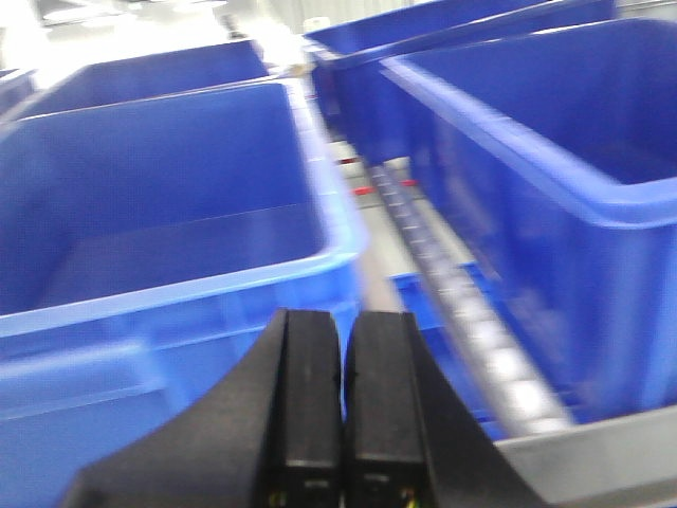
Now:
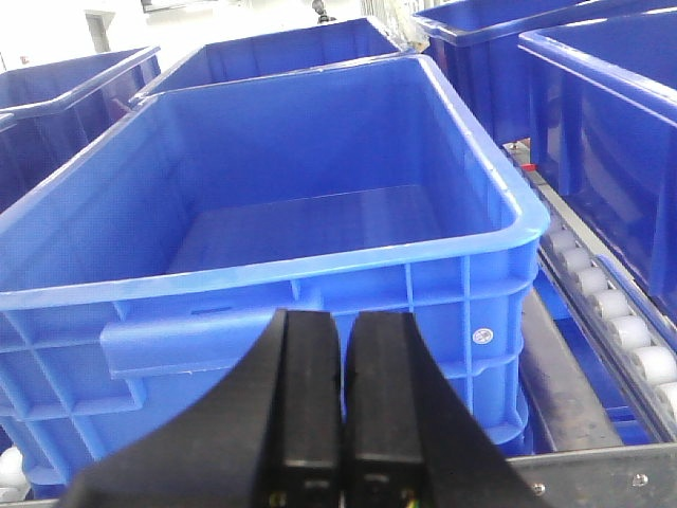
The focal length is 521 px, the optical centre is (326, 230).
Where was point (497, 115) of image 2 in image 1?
[378, 135]
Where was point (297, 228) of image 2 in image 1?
[179, 252]
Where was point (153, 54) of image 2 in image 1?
[28, 77]
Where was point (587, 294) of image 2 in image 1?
[451, 302]
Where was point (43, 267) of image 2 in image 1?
out of view
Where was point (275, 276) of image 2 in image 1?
[91, 315]
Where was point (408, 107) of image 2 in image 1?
[287, 129]
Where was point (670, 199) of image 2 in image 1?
[507, 212]
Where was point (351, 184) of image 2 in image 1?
[237, 206]
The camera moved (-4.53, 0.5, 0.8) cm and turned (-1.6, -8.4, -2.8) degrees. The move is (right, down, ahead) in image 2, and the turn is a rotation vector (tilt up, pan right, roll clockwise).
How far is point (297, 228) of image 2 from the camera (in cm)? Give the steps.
Same point in image 1: (179, 252)
Lens distortion: small
Corrected for the turn = (179, 252) rotated by (1.6, 8.4, 2.8) degrees = (258, 232)
Shift in x = 258 - 297 = -39 px
Pixels from centre = 258 - 326 = -68 px
Depth = (focal length × move right - pixels from centre × move ahead) / shift = (521 × (-4.53) - (-68) × 0.8) / (-39) = (-2360.13 - (-54.4)) / (-39) = -2305.73 / (-39) = 59.1 cm
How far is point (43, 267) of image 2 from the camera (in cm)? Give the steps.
Same point in image 1: out of view, so can't triangulate
Estimated depth ≈ 35.0 cm
